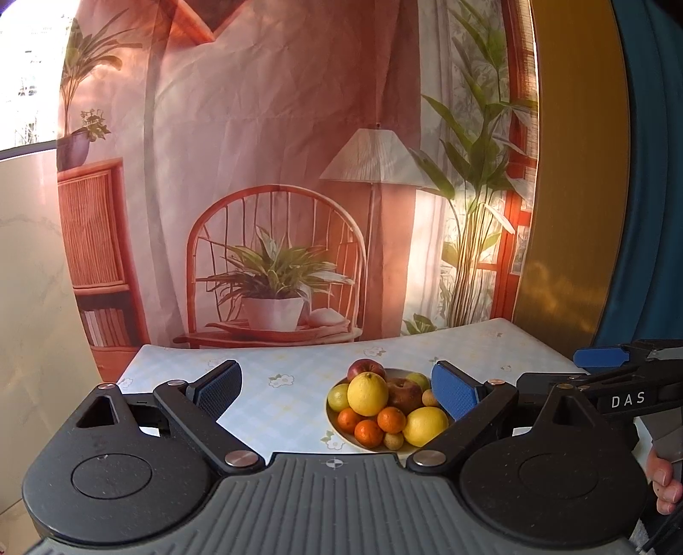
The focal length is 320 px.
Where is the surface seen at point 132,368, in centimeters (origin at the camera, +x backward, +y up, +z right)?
(-52.7, -15.7, -40.0)

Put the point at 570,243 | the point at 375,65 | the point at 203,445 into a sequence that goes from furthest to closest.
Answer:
the point at 570,243
the point at 375,65
the point at 203,445

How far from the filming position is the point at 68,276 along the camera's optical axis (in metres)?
0.584

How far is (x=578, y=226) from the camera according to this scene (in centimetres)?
71.3

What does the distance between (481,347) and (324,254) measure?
0.403 metres

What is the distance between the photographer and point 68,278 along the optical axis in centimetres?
59.0

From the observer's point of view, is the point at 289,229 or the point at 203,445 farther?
the point at 289,229

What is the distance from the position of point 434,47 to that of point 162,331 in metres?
0.932

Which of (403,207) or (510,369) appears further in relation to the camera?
(403,207)

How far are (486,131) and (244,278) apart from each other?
689 mm

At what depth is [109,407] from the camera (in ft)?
0.261

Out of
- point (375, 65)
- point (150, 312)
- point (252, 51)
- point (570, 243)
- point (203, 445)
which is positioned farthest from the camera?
point (570, 243)

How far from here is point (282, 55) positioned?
0.517 meters

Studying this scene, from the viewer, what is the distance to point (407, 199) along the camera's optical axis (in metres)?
0.693

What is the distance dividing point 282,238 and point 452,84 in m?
0.541

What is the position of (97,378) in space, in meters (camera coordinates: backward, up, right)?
(-0.721, -0.260, -0.695)

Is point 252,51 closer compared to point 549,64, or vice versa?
point 252,51

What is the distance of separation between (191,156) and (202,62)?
0.679 feet

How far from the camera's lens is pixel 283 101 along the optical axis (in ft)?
1.829

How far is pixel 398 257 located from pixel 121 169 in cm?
66.0

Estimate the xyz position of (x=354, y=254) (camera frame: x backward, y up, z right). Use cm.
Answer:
(-71.5, 7.8, 4.5)

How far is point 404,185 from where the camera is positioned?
68.0 centimetres

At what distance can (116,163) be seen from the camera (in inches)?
20.41
